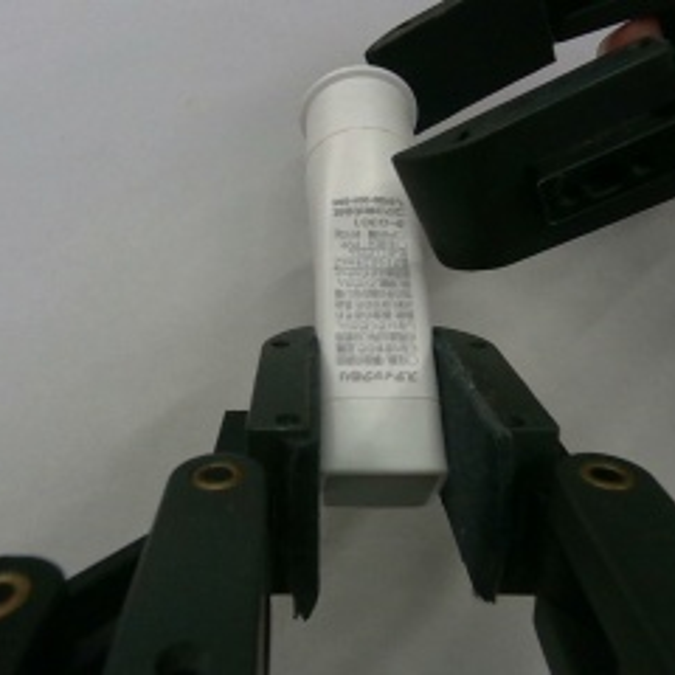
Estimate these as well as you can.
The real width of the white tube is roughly 16 millimetres.
